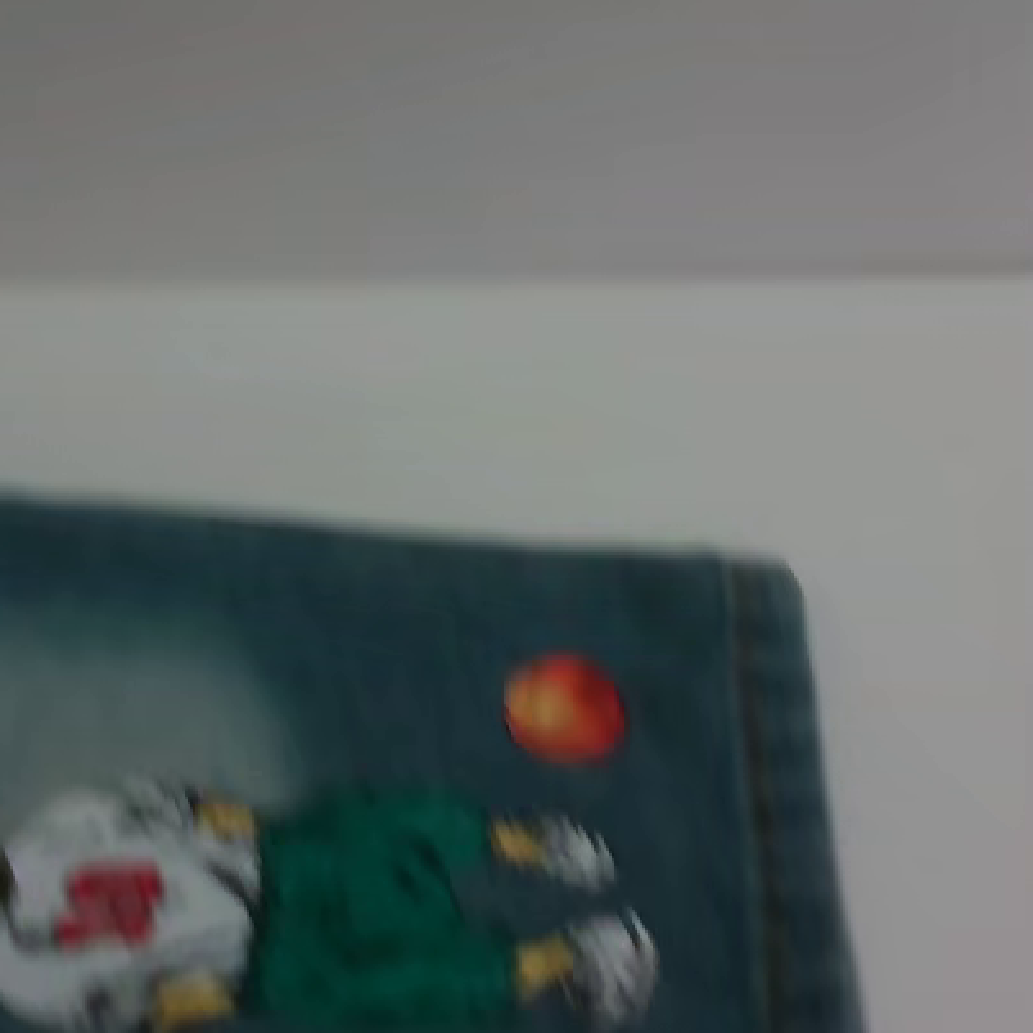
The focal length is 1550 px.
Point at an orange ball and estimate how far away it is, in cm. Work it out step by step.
Pixel: (566, 707)
Edges: (504, 709), (623, 709)
Apparent size = 623 - 504 = 119 px
Actual size ≈ 2.7 cm
Distance from the camera = focal length * actual size / apparent size = 1550 * 2.7 / 119 = 35.2 cm
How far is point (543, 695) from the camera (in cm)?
36.6
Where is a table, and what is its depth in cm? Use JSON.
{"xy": [985, 502], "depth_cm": 40.6}
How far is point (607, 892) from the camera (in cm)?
32.6
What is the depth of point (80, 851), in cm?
34.6
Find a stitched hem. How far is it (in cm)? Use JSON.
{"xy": [779, 833], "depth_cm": 33.5}
